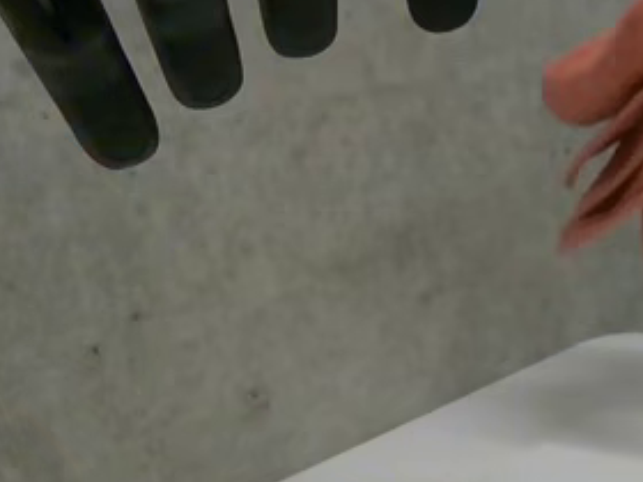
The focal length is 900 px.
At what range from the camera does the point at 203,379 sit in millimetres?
735

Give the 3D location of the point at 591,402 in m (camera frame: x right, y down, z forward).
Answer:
(0.234, 0.140, 0.754)

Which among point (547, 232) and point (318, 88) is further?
point (547, 232)

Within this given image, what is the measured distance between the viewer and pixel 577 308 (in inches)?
38.52

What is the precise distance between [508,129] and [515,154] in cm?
2.6

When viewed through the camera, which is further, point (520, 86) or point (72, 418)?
point (520, 86)

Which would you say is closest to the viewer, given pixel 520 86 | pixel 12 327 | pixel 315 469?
pixel 12 327

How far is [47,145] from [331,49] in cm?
26.0

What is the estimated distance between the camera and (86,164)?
2.287 ft

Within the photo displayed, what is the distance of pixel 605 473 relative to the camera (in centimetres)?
58.9

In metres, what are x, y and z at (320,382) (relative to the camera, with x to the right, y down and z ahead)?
(0.000, 0.124, 0.793)

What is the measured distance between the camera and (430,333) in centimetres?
86.1

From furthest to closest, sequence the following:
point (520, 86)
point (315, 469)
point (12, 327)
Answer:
point (520, 86)
point (315, 469)
point (12, 327)

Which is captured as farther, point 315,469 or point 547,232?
point 547,232

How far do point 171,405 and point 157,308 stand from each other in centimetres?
7.6

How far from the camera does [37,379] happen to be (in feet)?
2.191

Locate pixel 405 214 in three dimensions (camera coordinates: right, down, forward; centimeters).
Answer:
(7.9, -2.4, 85.3)

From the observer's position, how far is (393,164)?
849 mm

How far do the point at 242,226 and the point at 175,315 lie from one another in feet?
0.303

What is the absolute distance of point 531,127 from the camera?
37.28 inches

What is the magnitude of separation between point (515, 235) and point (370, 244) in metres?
0.184

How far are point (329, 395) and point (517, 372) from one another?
0.232 meters

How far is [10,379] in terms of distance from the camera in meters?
0.658
